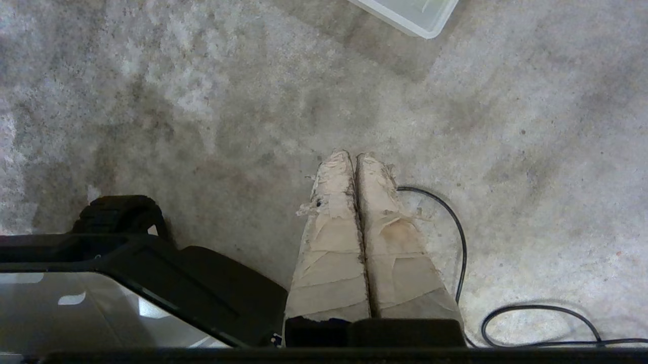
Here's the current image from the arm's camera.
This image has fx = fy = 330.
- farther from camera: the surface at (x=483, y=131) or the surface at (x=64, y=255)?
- Probably the surface at (x=483, y=131).
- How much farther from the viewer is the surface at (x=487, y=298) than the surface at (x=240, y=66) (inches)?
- By about 3.1 inches.
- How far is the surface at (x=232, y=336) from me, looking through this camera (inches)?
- The depth is 12.4 inches.
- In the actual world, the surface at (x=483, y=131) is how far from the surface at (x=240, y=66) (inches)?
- That's roughly 14.2 inches.
